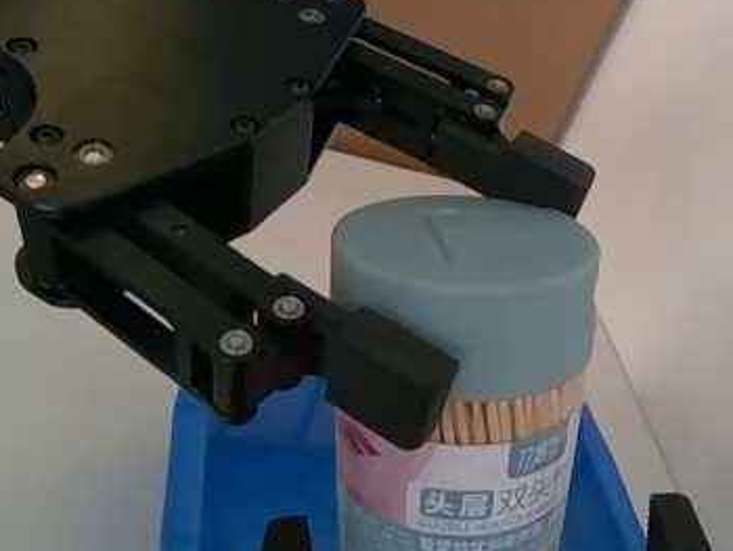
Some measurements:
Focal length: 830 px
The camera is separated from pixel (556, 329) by 12.9 cm.
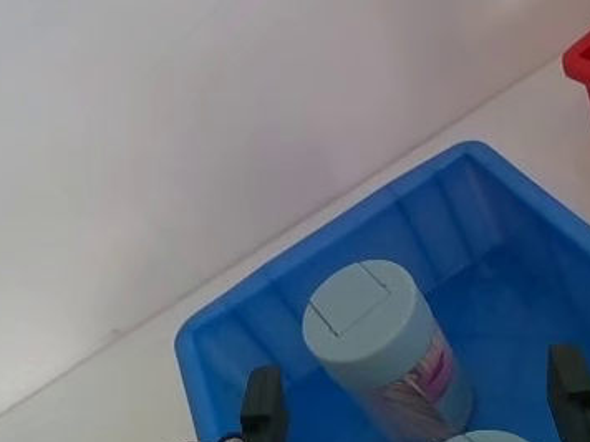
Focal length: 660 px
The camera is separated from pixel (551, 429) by 27.5 cm.
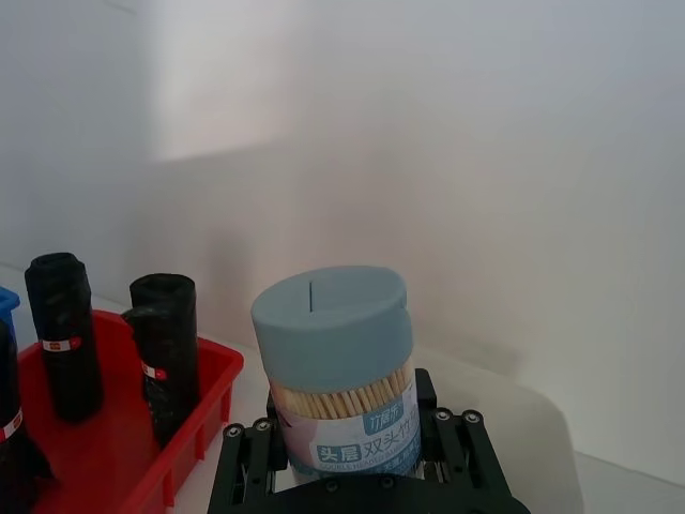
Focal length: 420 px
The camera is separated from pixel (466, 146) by 36.8 cm.
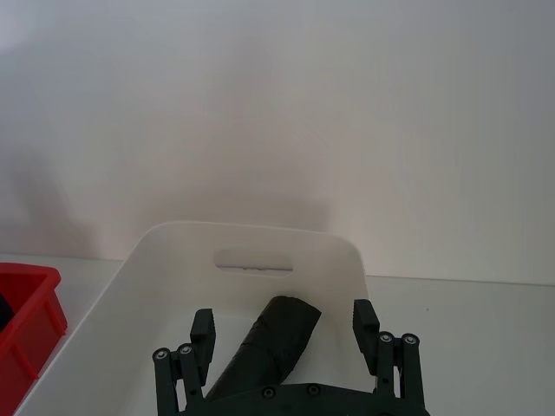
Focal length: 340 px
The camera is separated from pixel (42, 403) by 18.9 cm.
